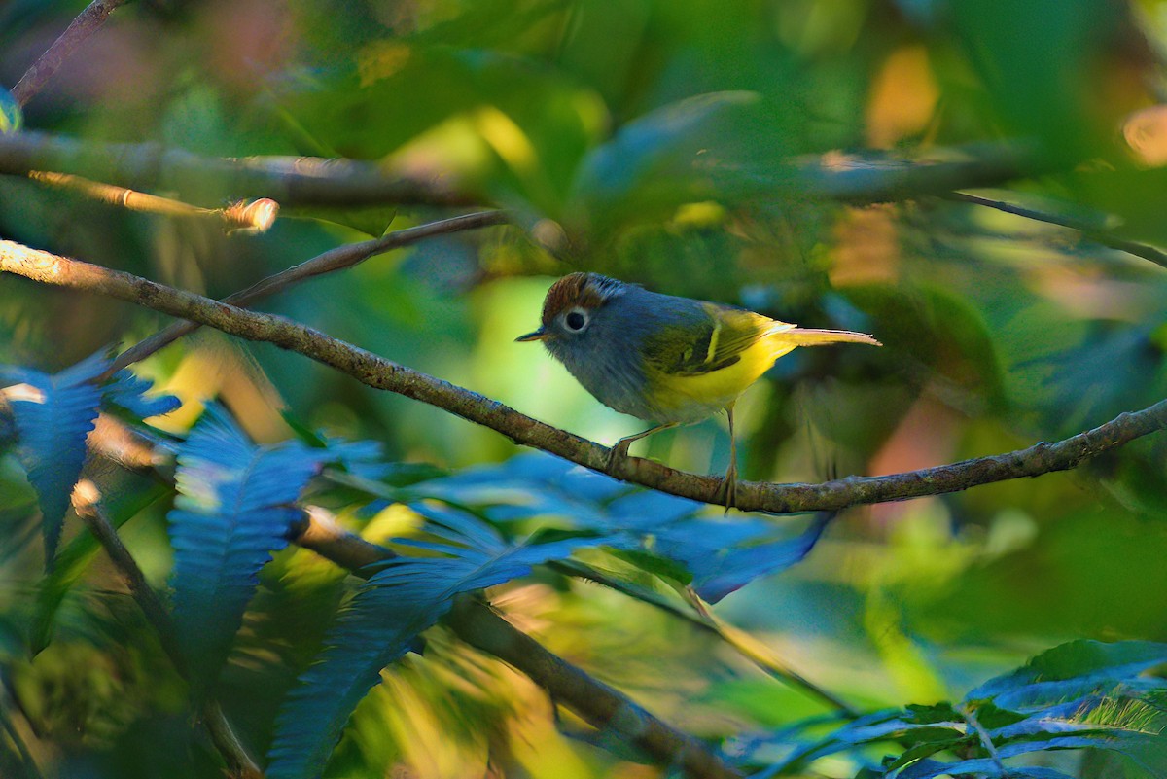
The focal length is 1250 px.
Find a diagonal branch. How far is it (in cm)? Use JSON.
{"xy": [315, 270], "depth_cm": 30.3}
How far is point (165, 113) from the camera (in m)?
0.312
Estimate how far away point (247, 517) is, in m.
0.231
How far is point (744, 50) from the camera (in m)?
0.199
